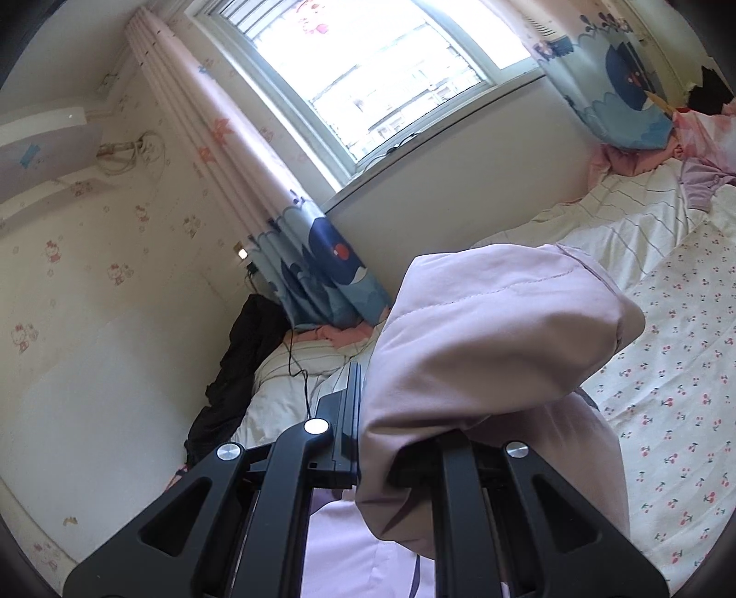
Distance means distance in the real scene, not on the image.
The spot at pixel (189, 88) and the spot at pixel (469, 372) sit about 43 inches from each other.
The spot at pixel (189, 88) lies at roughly 24 inches from the camera.
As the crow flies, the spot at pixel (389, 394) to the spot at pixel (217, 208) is 44 inches.
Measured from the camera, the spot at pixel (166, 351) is 33 inches away.
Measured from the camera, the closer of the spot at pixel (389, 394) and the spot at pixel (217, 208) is the spot at pixel (389, 394).
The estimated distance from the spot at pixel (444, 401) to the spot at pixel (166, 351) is 43 inches.
